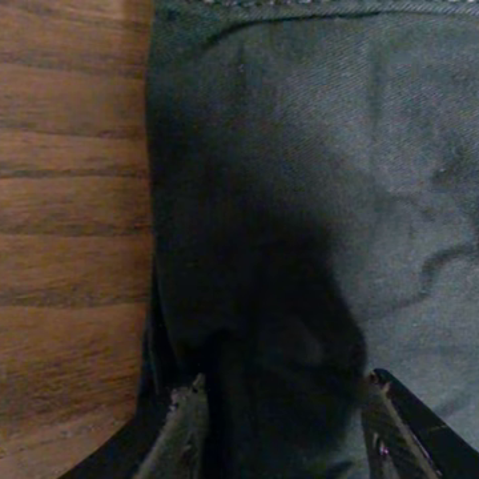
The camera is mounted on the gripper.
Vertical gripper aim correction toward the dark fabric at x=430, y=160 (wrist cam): Up
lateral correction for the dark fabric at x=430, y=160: Right 4.0 cm
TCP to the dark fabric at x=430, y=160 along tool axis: 4.6 cm
